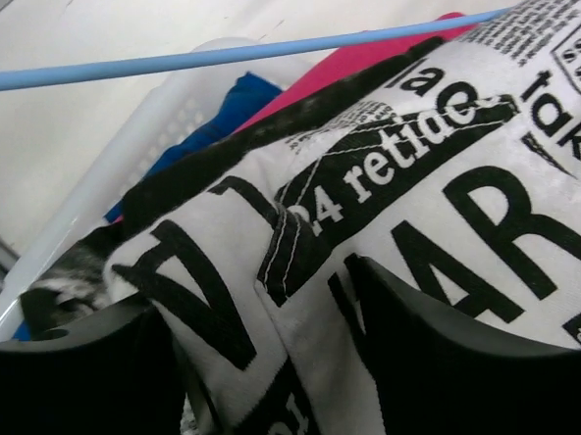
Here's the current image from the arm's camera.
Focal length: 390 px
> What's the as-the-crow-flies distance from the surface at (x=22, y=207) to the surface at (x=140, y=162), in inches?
Estimated: 6.8 inches.
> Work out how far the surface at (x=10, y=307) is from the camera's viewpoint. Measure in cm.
Around 18.5 centimetres.
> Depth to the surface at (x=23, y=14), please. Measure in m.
I'd estimate 0.383 metres.
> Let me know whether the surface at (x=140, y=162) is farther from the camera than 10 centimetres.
yes
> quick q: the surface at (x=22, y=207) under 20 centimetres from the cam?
no
